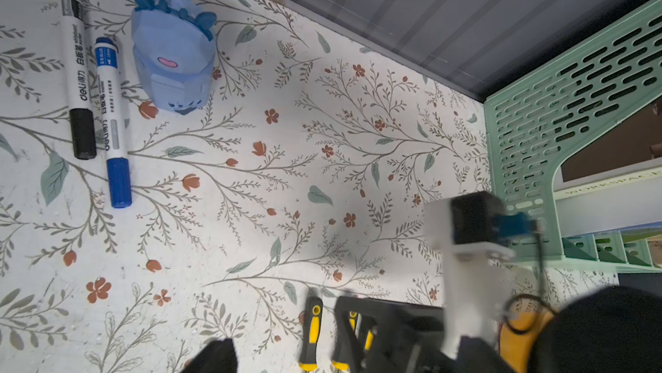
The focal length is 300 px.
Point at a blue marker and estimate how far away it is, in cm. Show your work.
Pixel: (104, 48)
Opposite edges: (104, 37), (121, 207)
Size in pixels = √((121 - 104)² + (207 - 37)²) = 171 px
Actual size ≈ 14.0 cm
Distance from the camera = focal length × actual size / size in pixels = 300 × 14.0 / 171 = 24.6 cm
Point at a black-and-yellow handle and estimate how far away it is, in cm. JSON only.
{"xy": [314, 301], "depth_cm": 29.5}
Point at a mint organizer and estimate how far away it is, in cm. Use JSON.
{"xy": [569, 100], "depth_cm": 39.2}
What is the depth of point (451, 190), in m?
0.432
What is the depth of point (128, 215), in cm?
25.5
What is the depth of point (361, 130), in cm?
38.7
